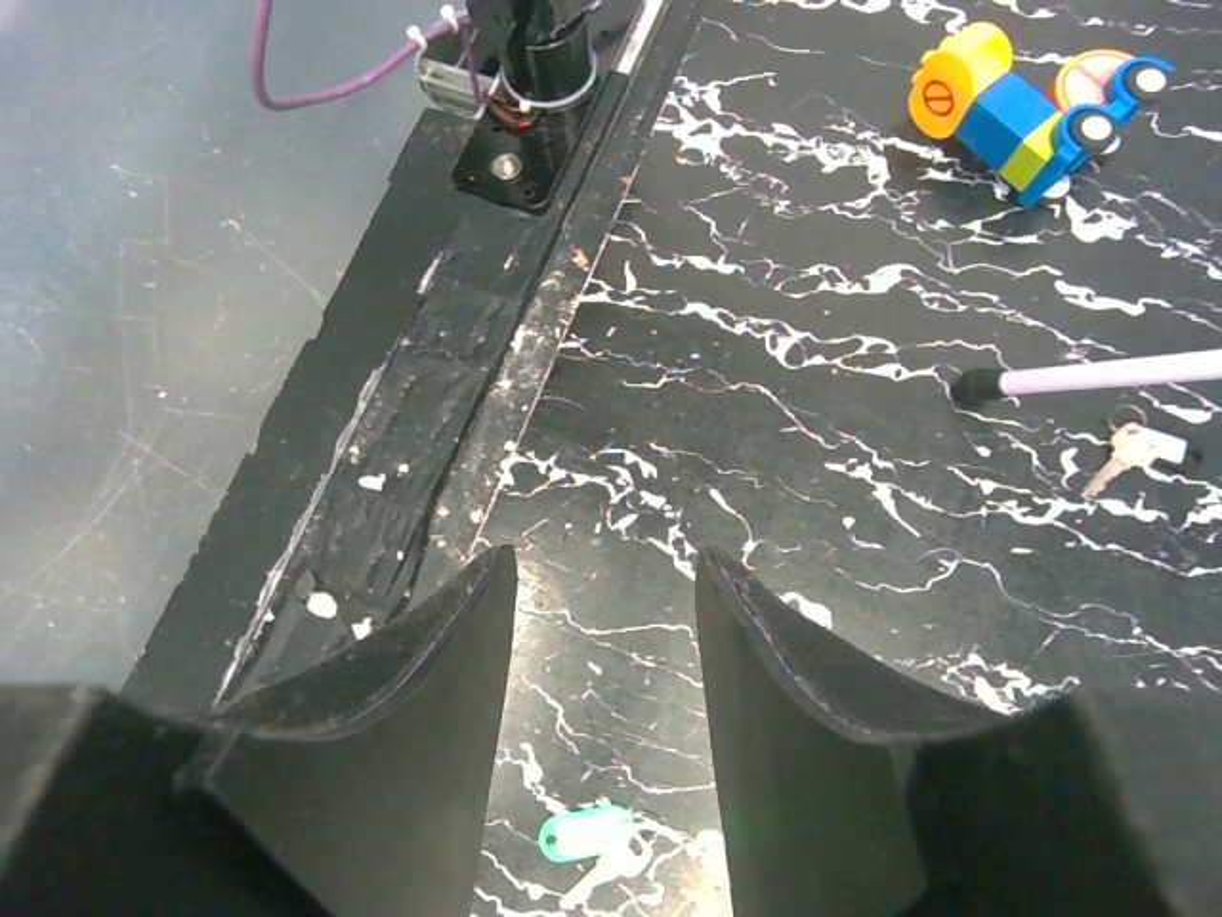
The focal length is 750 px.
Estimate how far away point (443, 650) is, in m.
0.09
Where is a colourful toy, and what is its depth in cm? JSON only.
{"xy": [969, 96], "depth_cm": 44.8}
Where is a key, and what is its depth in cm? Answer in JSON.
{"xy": [625, 860], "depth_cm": 38.0}
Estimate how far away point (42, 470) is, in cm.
46.2
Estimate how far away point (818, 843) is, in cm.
6.5
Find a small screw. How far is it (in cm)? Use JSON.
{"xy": [506, 167], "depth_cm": 50.0}
